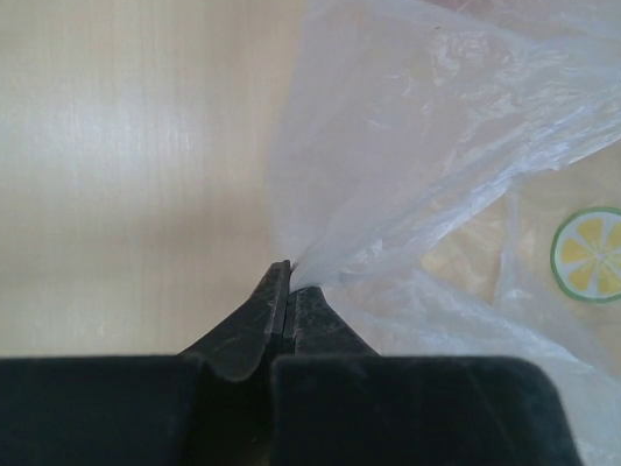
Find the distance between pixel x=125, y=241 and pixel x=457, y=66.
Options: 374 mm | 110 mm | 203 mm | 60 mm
203 mm
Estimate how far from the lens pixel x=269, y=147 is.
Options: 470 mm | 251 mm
251 mm
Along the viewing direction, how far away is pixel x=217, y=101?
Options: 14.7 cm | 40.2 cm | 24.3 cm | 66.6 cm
24.3 cm
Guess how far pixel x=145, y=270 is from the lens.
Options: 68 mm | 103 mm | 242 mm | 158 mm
242 mm
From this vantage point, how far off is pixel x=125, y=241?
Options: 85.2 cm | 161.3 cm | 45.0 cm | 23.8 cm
23.8 cm
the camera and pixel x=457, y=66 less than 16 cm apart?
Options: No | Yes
No
